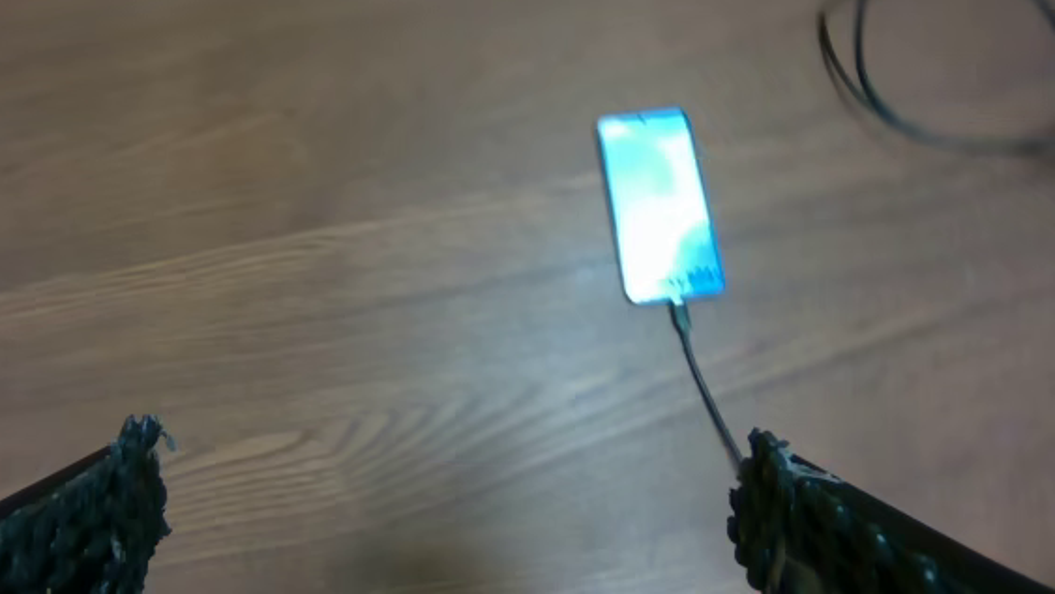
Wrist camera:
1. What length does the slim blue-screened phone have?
Approx. 16.3 centimeters.
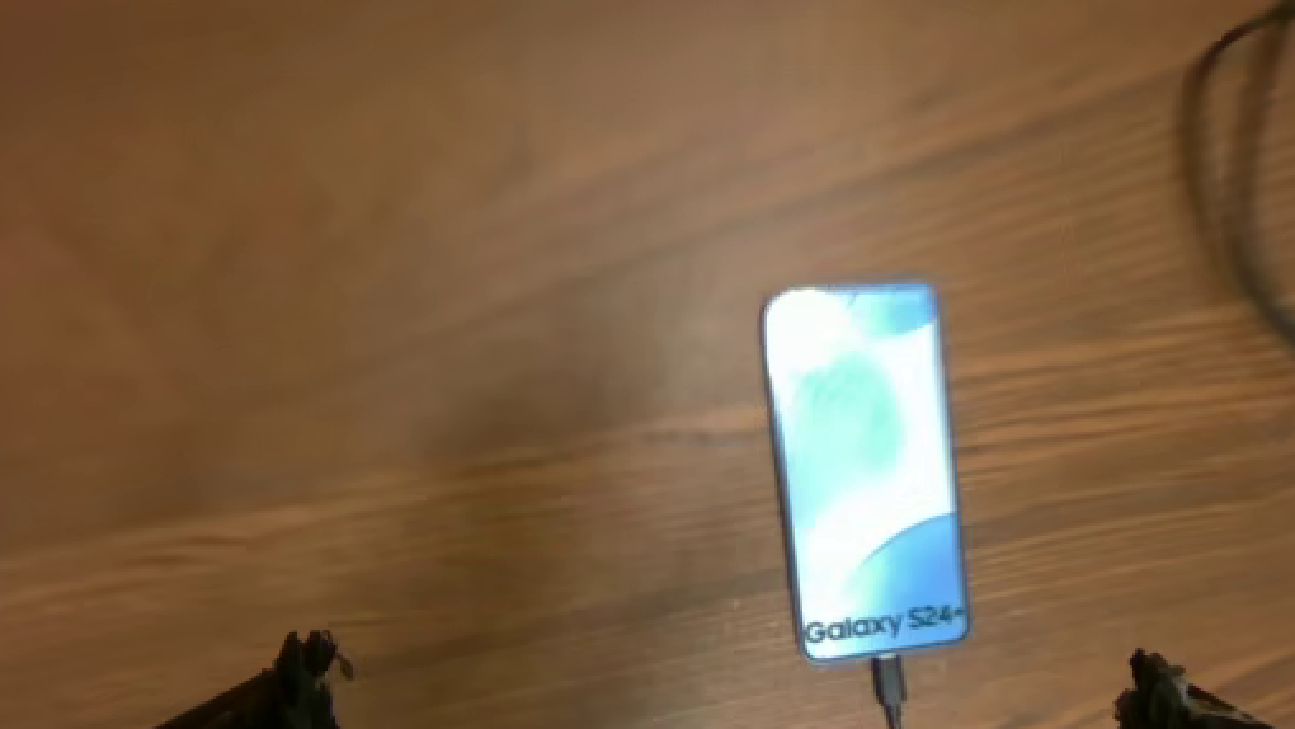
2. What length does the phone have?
Approx. 15.9 centimeters.
